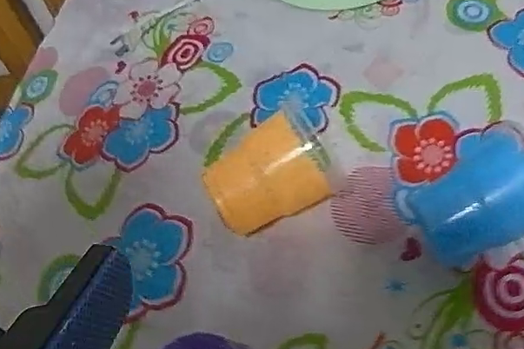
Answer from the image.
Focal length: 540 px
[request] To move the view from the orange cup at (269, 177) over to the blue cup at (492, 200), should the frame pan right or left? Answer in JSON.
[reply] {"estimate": "right"}
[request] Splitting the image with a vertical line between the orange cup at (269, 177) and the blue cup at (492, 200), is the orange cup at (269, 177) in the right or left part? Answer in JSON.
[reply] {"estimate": "left"}
